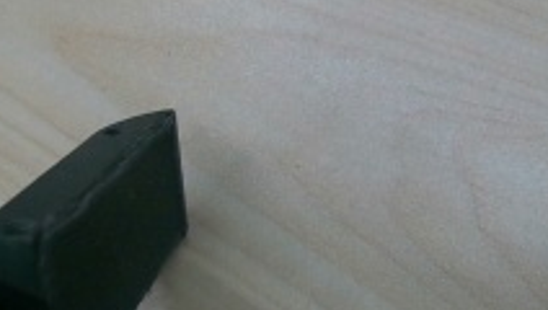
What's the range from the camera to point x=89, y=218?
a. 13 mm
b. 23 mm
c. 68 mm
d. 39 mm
c
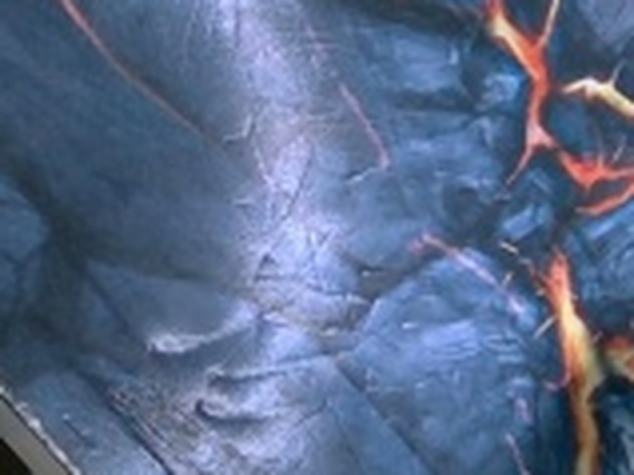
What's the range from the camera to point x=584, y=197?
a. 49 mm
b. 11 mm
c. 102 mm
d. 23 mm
c
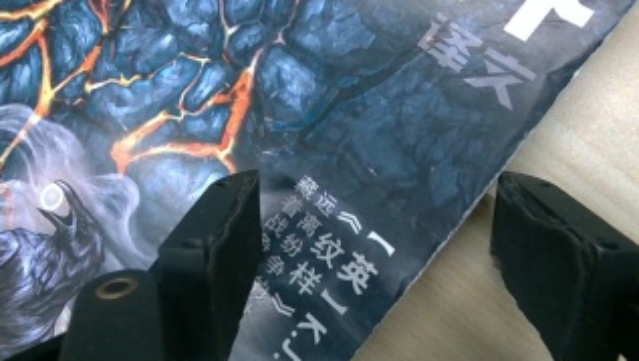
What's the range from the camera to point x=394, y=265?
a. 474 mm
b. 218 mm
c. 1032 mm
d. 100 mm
d
